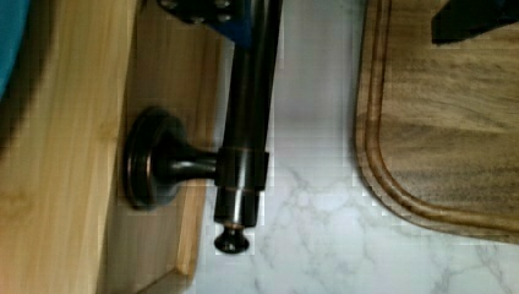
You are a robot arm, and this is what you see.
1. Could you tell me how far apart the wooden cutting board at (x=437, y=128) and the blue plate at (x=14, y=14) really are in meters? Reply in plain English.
Somewhere around 0.227 m.
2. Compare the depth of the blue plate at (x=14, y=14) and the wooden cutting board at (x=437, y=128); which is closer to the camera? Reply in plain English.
The blue plate, it seems.
